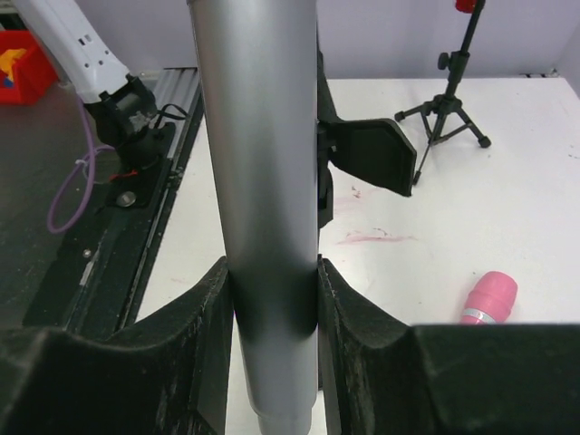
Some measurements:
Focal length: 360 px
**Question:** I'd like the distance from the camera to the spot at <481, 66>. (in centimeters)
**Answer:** 74.4 centimeters

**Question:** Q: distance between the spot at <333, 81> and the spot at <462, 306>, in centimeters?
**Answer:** 50.6 centimeters

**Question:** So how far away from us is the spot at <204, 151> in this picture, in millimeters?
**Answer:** 622 millimeters

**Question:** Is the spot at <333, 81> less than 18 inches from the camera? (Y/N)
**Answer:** N

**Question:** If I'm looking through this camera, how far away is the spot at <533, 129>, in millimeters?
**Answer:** 611 millimeters

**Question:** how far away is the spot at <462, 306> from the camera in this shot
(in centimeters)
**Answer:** 43.0 centimeters

